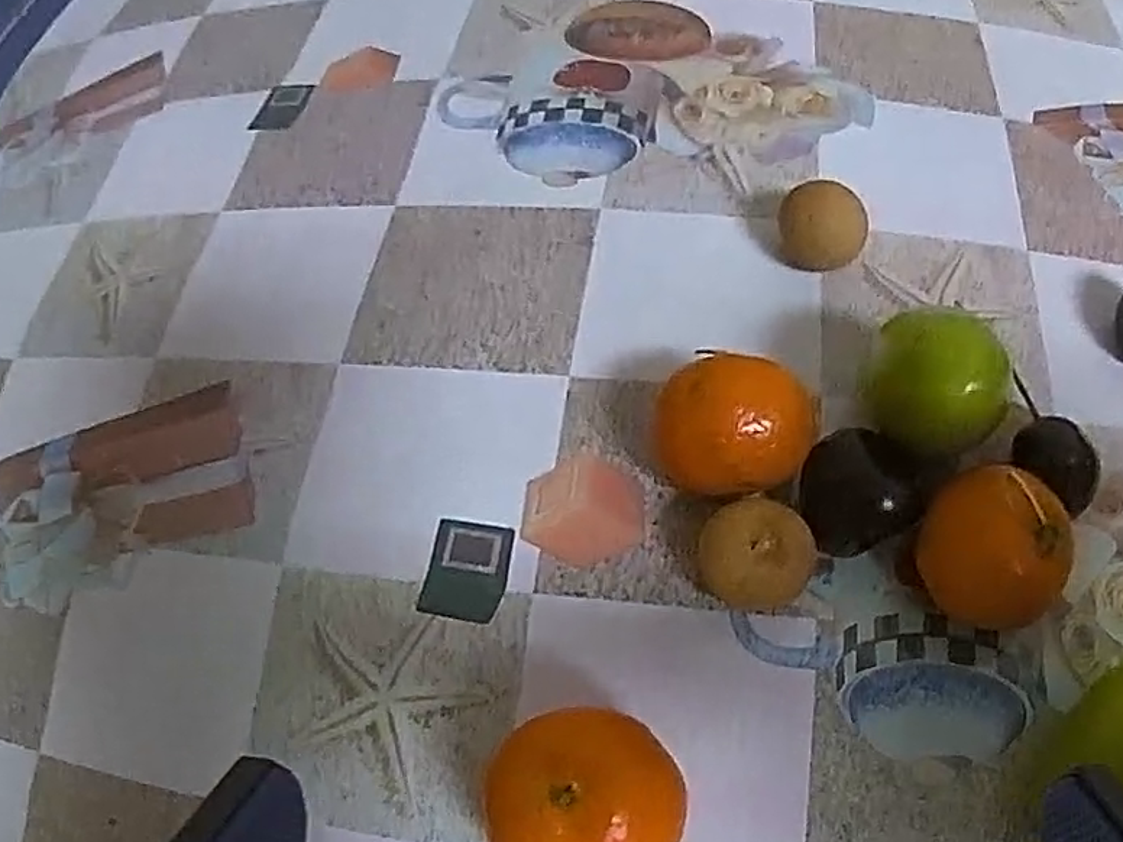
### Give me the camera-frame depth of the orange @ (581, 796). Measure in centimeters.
16.0

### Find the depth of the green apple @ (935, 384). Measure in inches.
7.2

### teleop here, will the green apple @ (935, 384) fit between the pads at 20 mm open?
Nope

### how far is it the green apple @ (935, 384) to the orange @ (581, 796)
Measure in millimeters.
111

